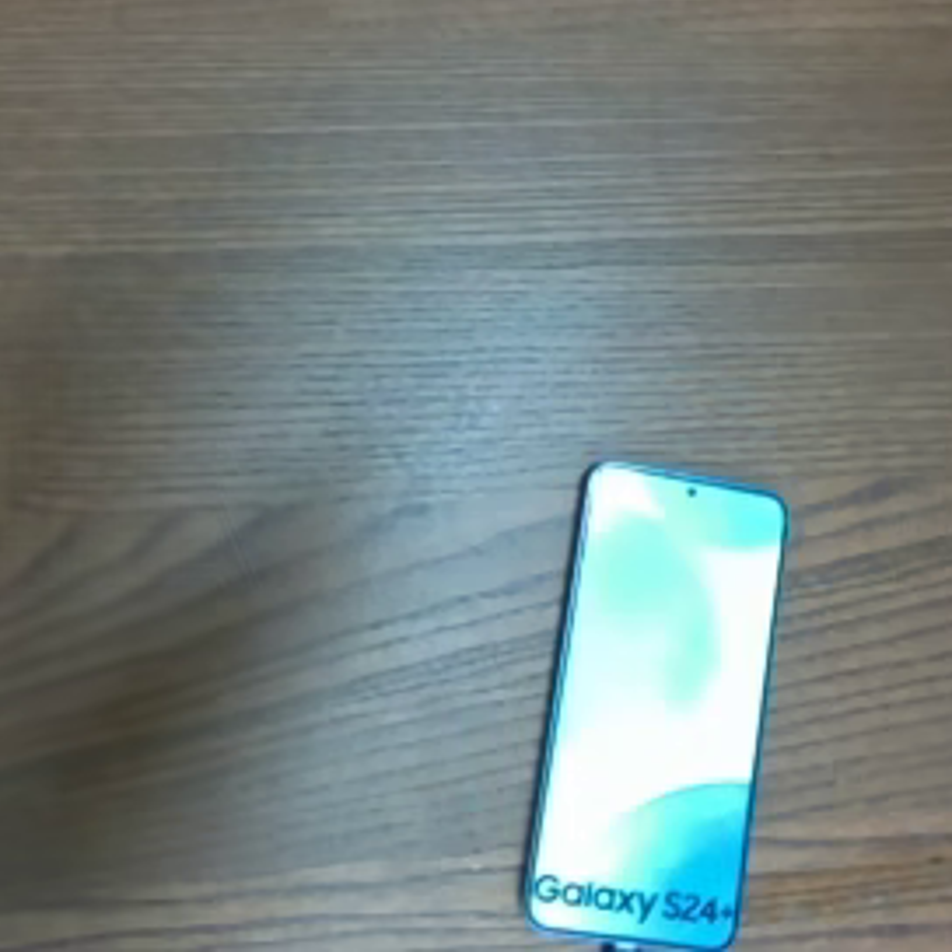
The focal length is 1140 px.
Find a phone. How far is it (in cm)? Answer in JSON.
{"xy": [638, 848], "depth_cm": 38.4}
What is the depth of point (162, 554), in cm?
38.1
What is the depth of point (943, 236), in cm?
44.3
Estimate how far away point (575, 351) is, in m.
0.41
